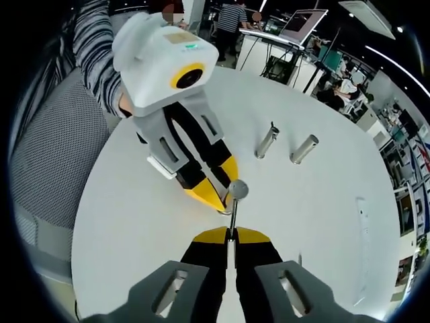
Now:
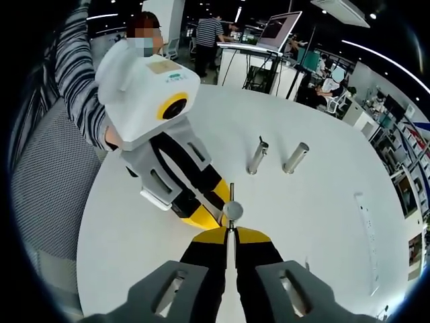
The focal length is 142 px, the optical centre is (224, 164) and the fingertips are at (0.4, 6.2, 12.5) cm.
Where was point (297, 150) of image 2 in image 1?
[306, 141]
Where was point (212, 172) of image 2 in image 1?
[222, 147]
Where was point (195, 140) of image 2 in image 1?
[209, 114]
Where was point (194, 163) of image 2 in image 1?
[205, 136]
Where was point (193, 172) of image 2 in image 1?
[203, 145]
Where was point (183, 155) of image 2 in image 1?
[195, 126]
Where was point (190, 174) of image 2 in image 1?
[200, 146]
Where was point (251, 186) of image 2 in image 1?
[257, 170]
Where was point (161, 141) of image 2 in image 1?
[174, 111]
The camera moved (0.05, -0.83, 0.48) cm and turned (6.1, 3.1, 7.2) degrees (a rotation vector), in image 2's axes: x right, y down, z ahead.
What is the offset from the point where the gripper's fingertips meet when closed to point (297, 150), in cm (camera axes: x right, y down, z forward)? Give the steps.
Match in image 1: (306, 141)
Lens distortion: too large to triangulate
Estimated depth ≈ 21.6 cm
Right of the camera ≈ 12.3 cm
Down from the camera ≈ -2.4 cm
From the fingertips = (right, down, depth) - fingertips = (12.3, -2.4, 21.6) - (0.4, 6.2, 12.5) = (11.9, -8.6, 9.1) cm
Between the fingers? no
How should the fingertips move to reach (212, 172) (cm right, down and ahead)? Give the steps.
Match in image 1: (222, 147)
Lens distortion: small
Corrected for the turn = (222, 147) rotated by (-6.1, -3.1, -7.2) degrees = (213, 163)
Parallax in y = 163 - 172 = -9 px, too small to triangulate
Estimated depth ≈ 15.7 cm
Right of the camera = (x - centre x) * depth / focal length = (212 - 224) * 15.7 / 142 = -1.3 cm
Down from the camera = (y - centre y) * depth / focal length = (172 - 164) * 15.7 / 142 = 0.9 cm
From the fingertips = (right, down, depth) - fingertips = (-1.3, 0.9, 15.7) - (0.4, 6.2, 12.5) = (-1.7, -5.3, 3.2) cm
Between the fingers? no
